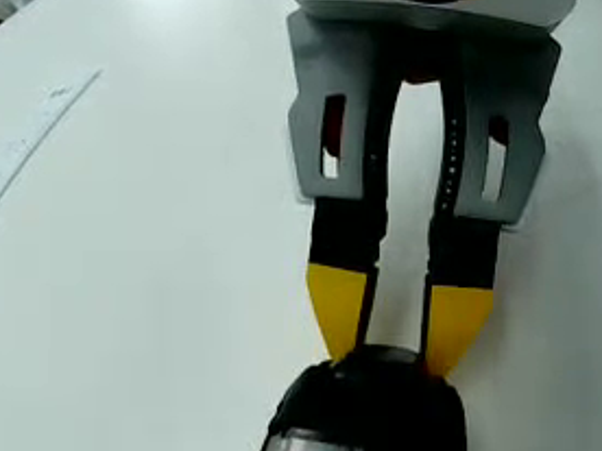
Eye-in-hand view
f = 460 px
* **sensor-to-spot at pixel (566, 225) distance:** 21cm.
* **nearer to lens (the spot at pixel (267, 391) / the spot at pixel (3, 142)):** The spot at pixel (267, 391).
* **the spot at pixel (99, 62) z-depth:** 46cm.
* **range the spot at pixel (350, 286) to the spot at pixel (267, 391):** 6cm.
* **the spot at pixel (350, 286) camera depth:** 15cm.
* **the spot at pixel (77, 171) distance to camera:** 32cm.
